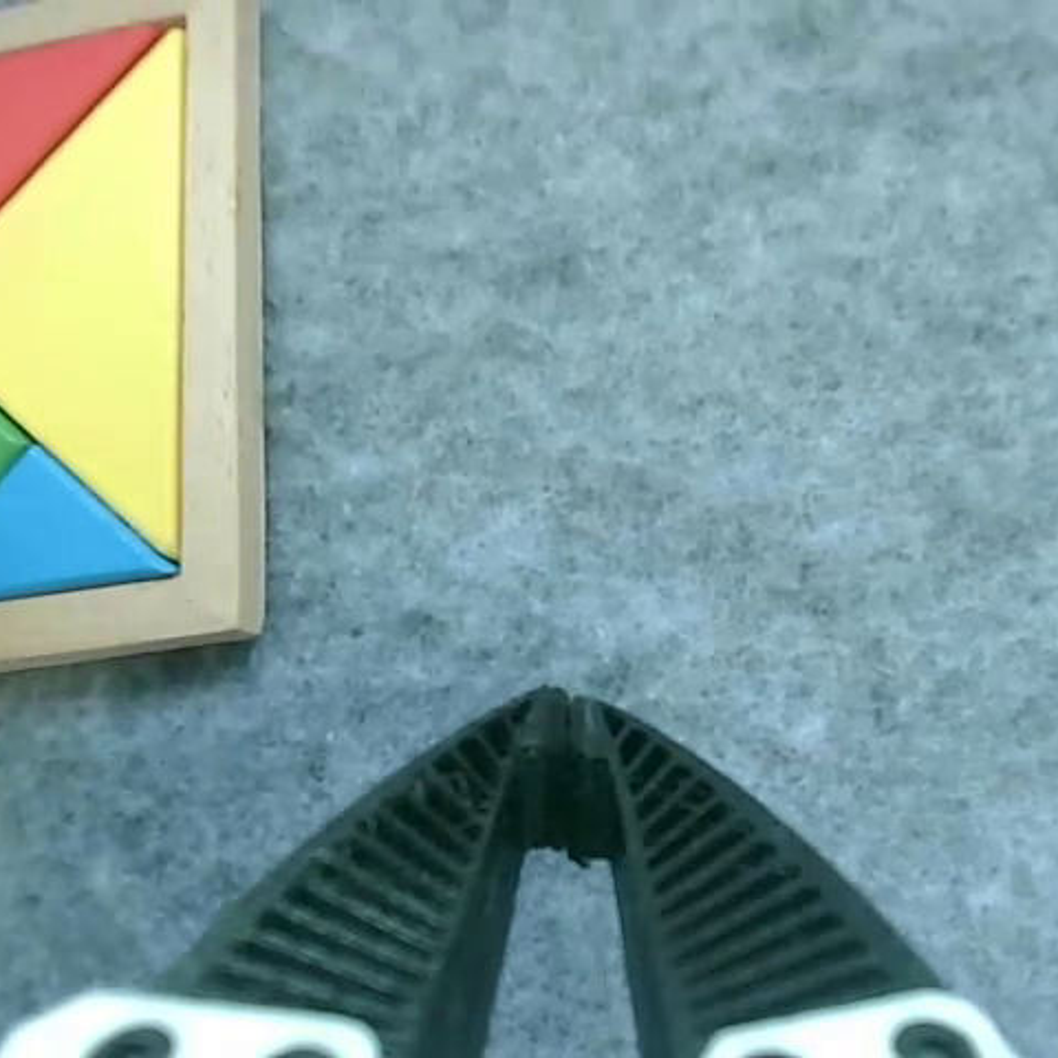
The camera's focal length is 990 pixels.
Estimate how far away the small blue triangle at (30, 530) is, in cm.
15.8
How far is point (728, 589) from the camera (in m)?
0.146
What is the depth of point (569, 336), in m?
0.158
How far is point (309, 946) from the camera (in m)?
0.085
